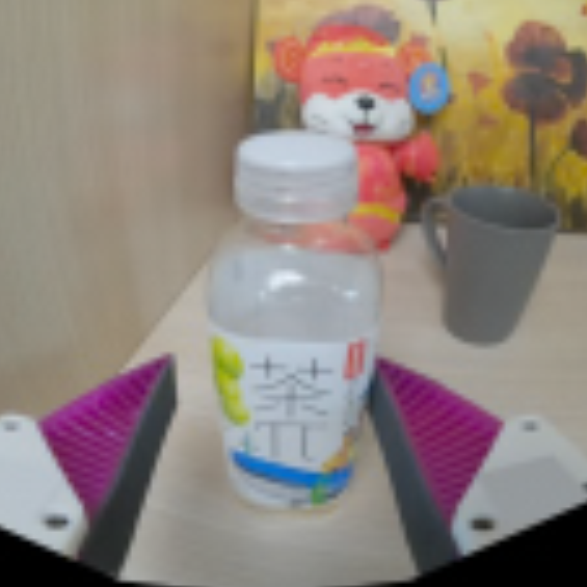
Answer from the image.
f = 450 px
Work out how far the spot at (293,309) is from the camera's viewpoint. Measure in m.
About 0.145 m.

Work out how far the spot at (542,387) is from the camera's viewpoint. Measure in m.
About 0.289 m.

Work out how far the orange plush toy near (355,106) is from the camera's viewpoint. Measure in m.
About 0.373 m.

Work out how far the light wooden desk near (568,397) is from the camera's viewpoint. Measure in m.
About 0.276 m.

